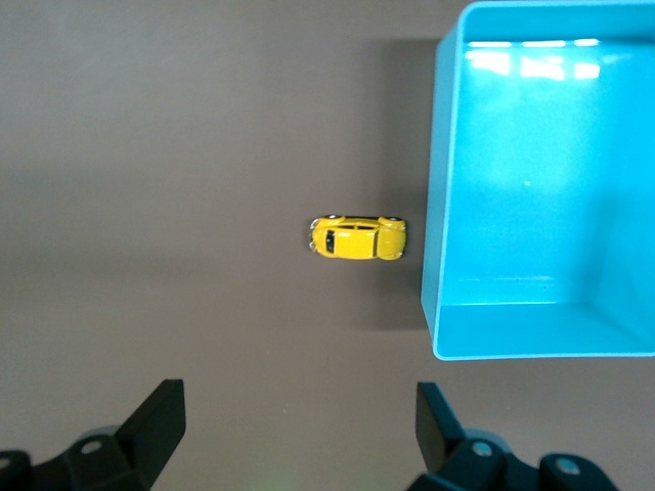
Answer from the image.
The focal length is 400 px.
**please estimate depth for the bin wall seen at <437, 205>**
It's about 15.2 in away.

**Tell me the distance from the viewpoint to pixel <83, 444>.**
Maybe 4.1 in.

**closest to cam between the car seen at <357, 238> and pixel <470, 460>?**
Pixel <470, 460>, by the look of it.

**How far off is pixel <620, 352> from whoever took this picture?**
About 16.0 in.

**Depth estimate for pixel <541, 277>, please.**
The depth is 19.1 in.

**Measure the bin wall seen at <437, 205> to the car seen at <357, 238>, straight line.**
It comes to 3.7 in.

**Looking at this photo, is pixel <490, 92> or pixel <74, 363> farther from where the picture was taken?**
Pixel <74, 363> sits farther back.

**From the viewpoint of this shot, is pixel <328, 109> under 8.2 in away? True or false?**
false

